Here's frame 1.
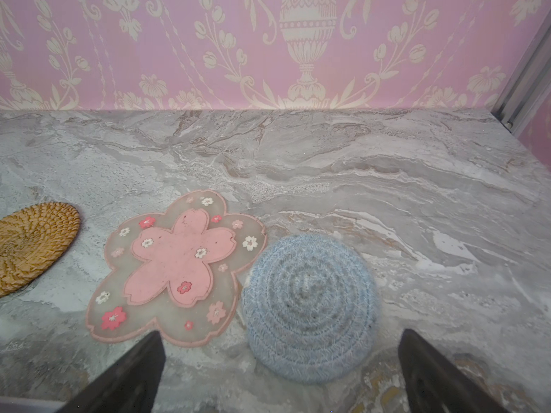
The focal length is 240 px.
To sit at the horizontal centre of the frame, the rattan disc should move right.
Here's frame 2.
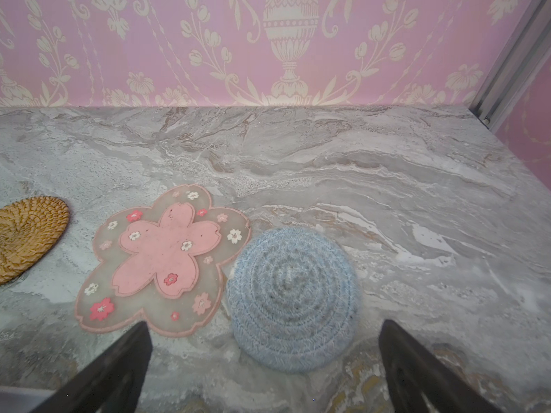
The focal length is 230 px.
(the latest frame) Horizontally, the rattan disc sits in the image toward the left.
